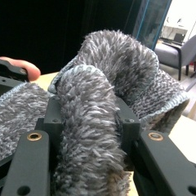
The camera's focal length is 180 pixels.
Question: I want to know how far point (x=20, y=9) is from the grey chair @ (x=188, y=46). Answer in cm. Roughly is fine. Say it as you would aloud.
Answer: Two hundred seventy-two centimetres.

Question: is the camera less than 240 centimetres away from point (x=34, y=19)
Answer: Yes.

Question: Distance from point (x=52, y=17) to point (x=187, y=75), in cm? Roughly is fine. Say it as you would aloud.
Answer: Two hundred eighty-eight centimetres.

Question: Between point (x=115, y=171) and the grey chair @ (x=188, y=46), what's closest to the camera?
Answer: Point (x=115, y=171).

Question: Would you say point (x=107, y=61) or point (x=20, y=9) is farther from the camera?
Answer: Point (x=20, y=9).

Question: I need the actual distance from point (x=115, y=171) to point (x=34, y=19), not the on-screen one. Answer in cm. Roughly is fine. Say it as you would aloud.
Answer: One hundred twenty-four centimetres.

